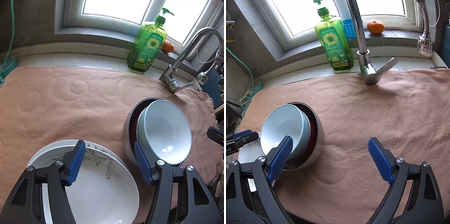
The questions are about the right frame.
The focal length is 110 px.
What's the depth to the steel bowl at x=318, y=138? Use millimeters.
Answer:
164 mm
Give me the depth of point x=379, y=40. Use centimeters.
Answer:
32.3 cm
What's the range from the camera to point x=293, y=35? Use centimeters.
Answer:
44.7 cm
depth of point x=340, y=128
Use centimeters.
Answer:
23.8 cm
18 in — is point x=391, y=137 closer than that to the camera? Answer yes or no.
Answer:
Yes
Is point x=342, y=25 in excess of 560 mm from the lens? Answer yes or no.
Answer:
No
